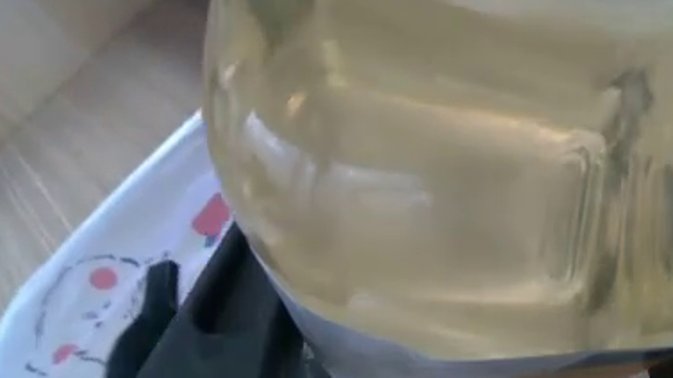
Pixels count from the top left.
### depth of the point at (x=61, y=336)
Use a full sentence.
The z-distance from the camera to the point at (x=61, y=336) is 10.8 in.

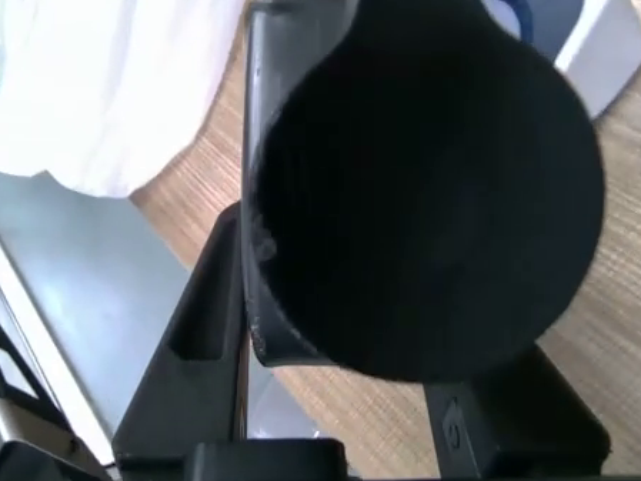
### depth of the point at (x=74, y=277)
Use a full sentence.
The z-distance from the camera to the point at (x=74, y=277) is 68.7 in.

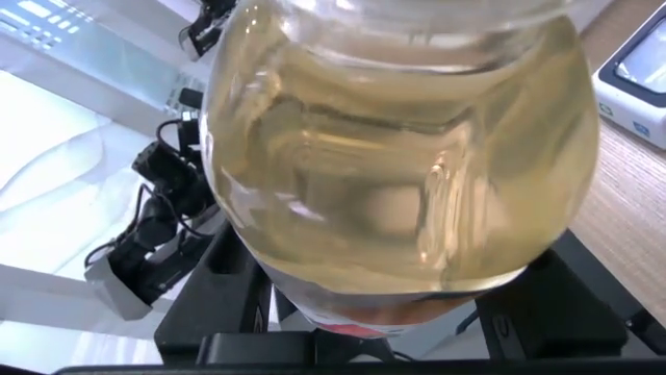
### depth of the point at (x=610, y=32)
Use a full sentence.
The z-distance from the camera to the point at (x=610, y=32) is 17.4 in.

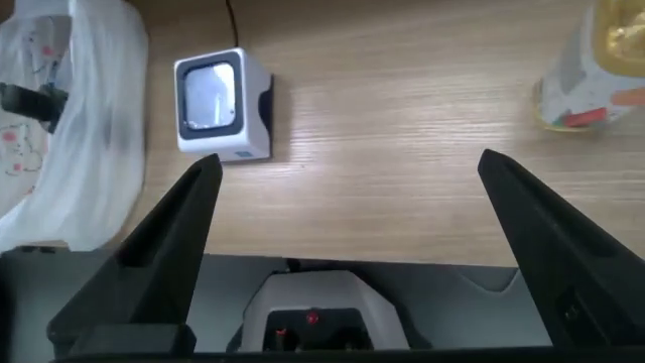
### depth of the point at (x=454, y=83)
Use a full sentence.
The z-distance from the camera to the point at (x=454, y=83) is 13.9 in.

